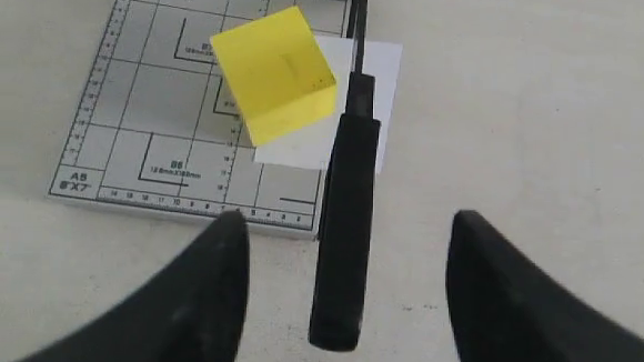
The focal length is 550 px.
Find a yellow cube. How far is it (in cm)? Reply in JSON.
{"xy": [280, 77], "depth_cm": 33.8}
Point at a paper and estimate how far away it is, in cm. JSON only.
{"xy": [304, 148], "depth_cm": 38.4}
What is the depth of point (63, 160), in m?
0.37
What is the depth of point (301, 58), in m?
0.34
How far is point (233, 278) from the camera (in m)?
0.10
